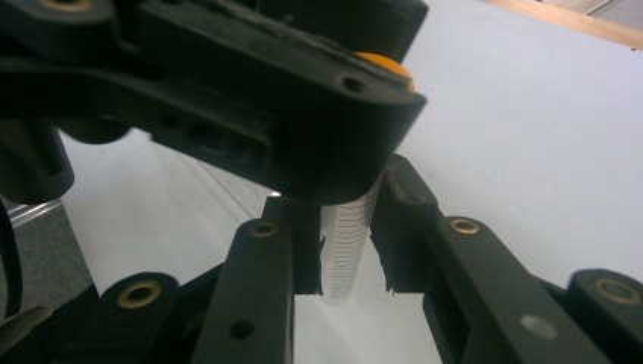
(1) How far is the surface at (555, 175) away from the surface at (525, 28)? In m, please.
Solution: 0.225 m.
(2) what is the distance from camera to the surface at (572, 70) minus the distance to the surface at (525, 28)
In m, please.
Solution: -0.056 m.
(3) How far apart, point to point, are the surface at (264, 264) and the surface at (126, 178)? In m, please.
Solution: 0.228 m.
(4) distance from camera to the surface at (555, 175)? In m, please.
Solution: 0.230 m.
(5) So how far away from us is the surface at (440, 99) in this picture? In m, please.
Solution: 0.291 m.
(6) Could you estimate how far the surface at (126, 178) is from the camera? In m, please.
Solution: 0.245 m.
